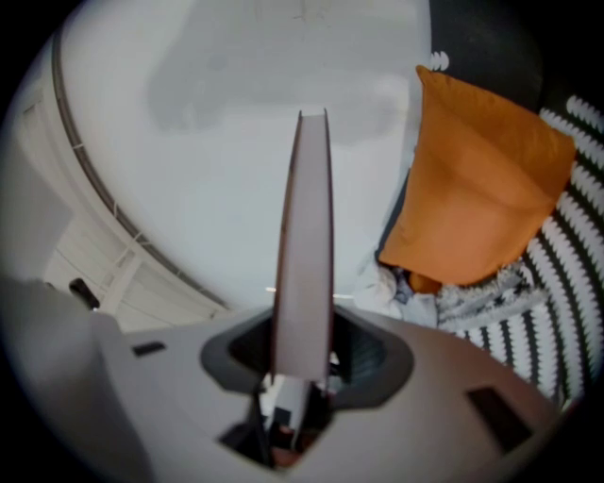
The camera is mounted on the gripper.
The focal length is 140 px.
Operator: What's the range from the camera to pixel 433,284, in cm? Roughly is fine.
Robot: About 42 cm from the camera.
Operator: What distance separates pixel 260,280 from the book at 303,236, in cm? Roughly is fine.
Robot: Best guess: 117 cm.
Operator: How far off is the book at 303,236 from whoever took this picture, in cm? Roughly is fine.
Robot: Maybe 11 cm.
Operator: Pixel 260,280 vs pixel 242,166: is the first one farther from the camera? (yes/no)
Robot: yes
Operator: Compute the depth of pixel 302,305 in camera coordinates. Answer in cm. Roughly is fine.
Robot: It's 10 cm away.
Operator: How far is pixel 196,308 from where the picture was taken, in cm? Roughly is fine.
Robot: The depth is 185 cm.
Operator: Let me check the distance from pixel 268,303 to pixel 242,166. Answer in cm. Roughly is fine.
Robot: I'd say 177 cm.
